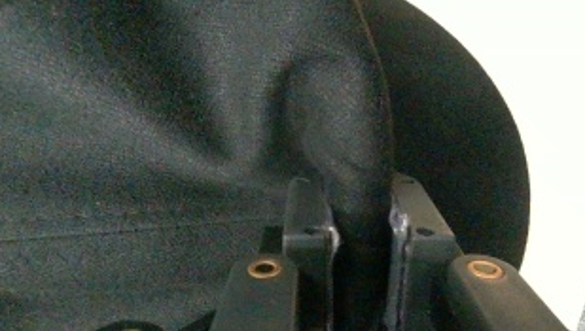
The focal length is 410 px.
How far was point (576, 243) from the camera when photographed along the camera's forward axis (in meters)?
0.242

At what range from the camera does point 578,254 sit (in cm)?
24.2

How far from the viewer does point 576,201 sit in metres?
0.241

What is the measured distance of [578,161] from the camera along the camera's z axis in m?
0.241

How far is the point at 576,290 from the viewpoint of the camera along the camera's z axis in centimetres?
24.3

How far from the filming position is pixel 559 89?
0.796ft

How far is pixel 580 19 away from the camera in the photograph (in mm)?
235

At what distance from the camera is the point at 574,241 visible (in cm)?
24.2
